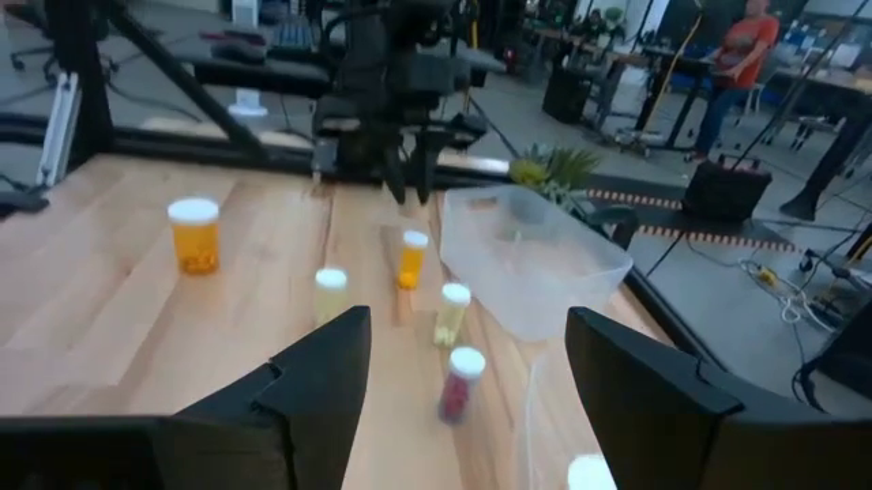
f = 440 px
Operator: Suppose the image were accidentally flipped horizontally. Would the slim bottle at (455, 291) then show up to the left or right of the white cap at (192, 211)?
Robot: left
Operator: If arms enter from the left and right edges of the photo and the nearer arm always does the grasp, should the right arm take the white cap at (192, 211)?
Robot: no
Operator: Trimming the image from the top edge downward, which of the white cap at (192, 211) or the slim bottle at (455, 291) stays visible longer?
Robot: the slim bottle
